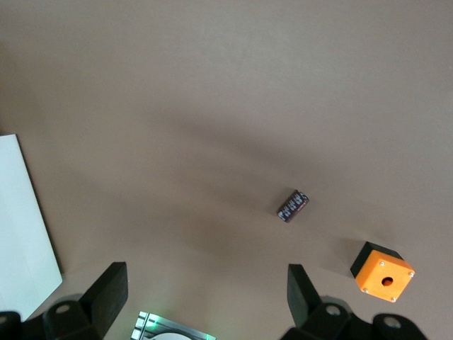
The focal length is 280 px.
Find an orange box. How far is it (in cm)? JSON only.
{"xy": [381, 273], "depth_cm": 50.8}
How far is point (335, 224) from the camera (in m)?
0.555
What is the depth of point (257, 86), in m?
0.488
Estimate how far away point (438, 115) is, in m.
0.479
